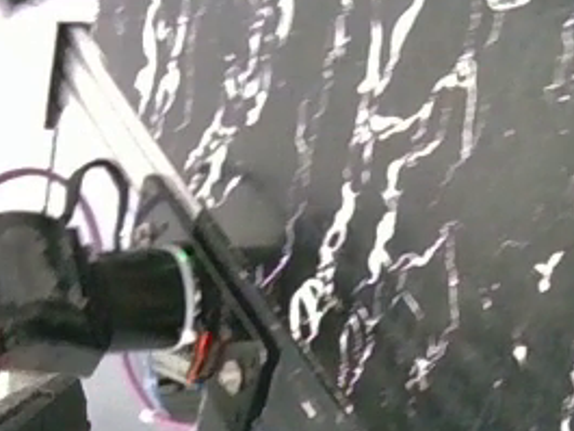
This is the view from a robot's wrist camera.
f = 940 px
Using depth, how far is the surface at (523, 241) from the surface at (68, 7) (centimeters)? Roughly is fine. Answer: 56 cm.
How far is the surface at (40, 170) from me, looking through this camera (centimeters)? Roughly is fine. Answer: 81 cm.
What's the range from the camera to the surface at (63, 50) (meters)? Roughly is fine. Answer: 0.82 m.
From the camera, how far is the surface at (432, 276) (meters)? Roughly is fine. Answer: 0.39 m.
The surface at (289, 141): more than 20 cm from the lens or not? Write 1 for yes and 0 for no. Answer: 1
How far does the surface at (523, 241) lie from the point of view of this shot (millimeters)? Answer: 340 mm.
